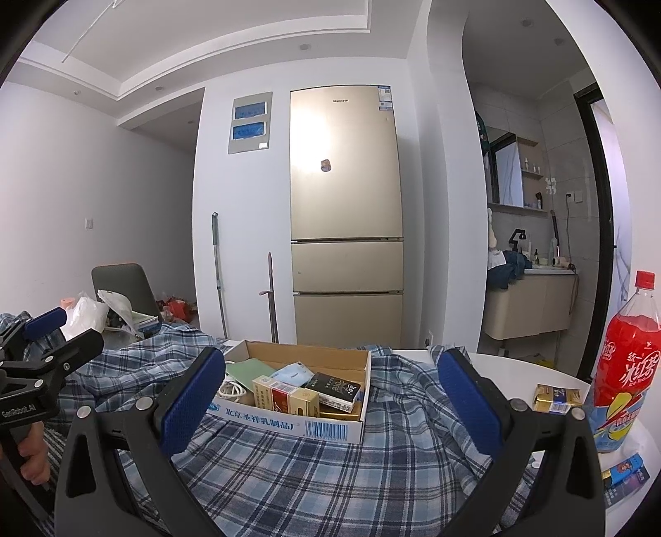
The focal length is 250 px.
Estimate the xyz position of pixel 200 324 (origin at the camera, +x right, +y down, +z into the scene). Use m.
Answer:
(-1.050, 0.392, 1.865)

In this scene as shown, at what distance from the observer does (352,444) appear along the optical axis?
0.252 metres

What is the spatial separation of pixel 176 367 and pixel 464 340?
4.489 feet

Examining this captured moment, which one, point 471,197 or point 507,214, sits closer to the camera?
point 471,197

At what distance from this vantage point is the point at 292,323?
1.787 metres

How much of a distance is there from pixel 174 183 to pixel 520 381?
4.007 meters

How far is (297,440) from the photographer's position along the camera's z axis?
259 millimetres

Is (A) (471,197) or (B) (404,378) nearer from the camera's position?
(B) (404,378)

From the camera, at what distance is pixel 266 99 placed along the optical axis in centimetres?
157.2

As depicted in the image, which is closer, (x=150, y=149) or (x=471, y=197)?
(x=471, y=197)

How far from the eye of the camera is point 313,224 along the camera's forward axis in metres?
1.167

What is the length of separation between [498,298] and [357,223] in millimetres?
905

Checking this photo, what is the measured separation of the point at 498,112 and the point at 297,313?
2.146 meters

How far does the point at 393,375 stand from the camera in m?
0.398

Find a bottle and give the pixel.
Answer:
[628,363]

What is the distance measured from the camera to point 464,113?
106.5cm

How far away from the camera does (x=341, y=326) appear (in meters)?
1.220

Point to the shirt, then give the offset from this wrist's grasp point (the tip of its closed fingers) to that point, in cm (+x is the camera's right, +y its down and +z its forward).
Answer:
(310, 475), offset (-2.1, 16.9, 7.4)

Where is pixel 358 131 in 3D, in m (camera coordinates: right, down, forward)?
(0.141, -0.699, 1.080)
